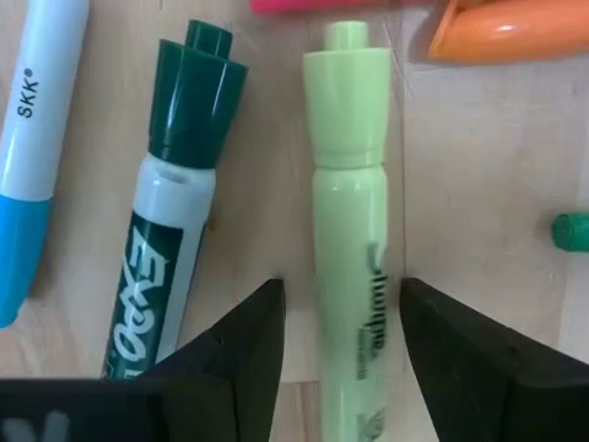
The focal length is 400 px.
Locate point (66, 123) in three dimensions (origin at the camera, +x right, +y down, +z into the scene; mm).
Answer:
(-53, -23, 94)

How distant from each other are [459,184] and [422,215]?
12mm

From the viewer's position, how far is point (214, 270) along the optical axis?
107 millimetres

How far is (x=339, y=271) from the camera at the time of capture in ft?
0.299

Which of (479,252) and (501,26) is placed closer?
(501,26)

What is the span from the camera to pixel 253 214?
0.101m

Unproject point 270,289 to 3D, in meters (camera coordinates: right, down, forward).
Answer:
(-0.006, 0.017, 0.099)

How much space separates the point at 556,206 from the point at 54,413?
10.9 cm

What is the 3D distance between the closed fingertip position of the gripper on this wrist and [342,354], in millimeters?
18

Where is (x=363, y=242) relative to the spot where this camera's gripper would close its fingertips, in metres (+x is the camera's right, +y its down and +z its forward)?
(0.002, -0.014, -0.020)

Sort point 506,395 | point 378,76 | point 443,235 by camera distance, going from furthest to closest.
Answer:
point 443,235, point 378,76, point 506,395

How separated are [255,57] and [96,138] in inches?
1.69

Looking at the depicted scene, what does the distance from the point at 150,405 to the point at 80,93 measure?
82 millimetres

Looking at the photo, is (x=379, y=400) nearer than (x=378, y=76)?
No

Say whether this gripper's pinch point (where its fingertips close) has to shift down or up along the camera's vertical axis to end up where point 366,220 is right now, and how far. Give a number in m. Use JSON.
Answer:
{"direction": "up", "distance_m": 0.019}

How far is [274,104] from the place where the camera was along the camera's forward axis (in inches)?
3.65

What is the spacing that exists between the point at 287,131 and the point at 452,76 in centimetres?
3.9

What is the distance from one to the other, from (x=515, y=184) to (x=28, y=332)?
0.451ft

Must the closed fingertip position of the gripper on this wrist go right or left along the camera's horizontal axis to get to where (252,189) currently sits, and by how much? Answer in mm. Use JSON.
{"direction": "left", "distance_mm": 24}

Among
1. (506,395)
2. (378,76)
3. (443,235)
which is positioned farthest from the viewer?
(443,235)

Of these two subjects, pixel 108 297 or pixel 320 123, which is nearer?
pixel 320 123

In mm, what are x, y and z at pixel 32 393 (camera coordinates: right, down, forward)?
(-24, 16, 37)

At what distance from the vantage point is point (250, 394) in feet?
0.225

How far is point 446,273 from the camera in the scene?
0.105m

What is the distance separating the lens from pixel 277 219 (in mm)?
101

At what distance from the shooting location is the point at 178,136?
0.081 metres

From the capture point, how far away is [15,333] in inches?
4.52
